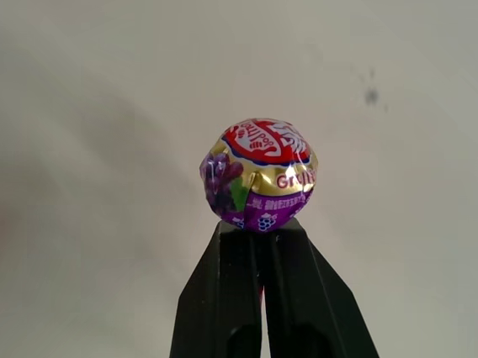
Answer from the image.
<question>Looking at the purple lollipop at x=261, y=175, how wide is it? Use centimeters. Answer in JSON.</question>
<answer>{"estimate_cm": 2.8}</answer>
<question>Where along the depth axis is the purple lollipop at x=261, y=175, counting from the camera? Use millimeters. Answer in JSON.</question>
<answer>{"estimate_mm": 72}</answer>
